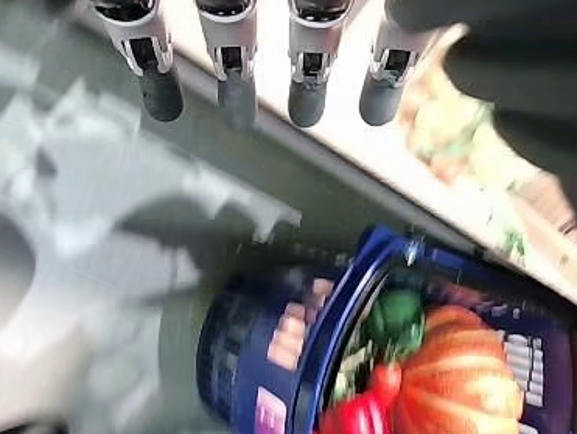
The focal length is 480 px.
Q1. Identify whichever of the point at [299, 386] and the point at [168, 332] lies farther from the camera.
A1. point at [168, 332]

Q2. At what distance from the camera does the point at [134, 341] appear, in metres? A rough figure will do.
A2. 0.65

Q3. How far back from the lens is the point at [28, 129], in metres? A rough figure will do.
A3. 0.58

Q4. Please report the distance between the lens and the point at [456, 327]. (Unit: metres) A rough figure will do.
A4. 0.61

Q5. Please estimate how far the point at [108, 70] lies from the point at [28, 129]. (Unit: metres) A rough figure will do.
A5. 0.12

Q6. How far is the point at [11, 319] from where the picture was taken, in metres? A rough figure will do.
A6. 0.58

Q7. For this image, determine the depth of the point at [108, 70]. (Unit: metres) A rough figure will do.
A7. 0.62

